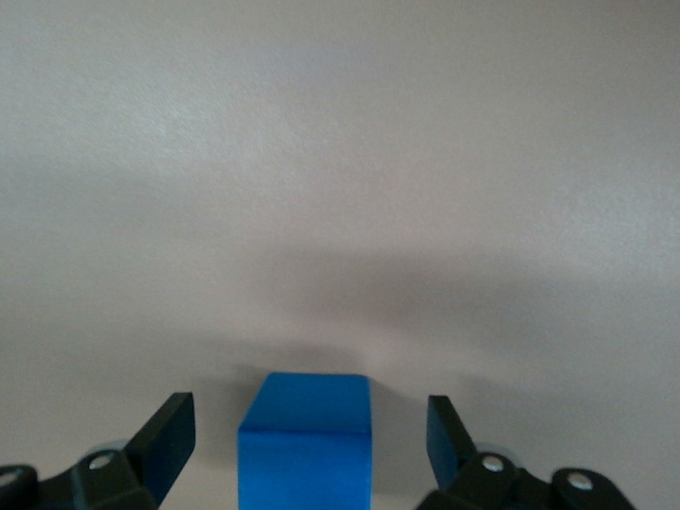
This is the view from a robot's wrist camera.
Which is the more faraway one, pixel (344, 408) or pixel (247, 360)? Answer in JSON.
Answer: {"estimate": "pixel (247, 360)"}
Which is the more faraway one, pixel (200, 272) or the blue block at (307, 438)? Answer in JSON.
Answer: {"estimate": "pixel (200, 272)"}
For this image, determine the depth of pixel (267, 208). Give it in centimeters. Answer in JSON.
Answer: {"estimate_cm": 18.6}
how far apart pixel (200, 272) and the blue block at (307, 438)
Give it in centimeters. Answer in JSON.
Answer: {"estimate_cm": 9.1}
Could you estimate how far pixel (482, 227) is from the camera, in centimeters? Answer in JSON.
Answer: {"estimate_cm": 18.5}
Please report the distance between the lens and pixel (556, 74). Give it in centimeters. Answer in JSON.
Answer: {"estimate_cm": 17.6}
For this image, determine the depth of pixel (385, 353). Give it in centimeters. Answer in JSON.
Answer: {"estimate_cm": 19.3}
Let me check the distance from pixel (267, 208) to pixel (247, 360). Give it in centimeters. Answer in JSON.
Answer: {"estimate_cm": 7.3}
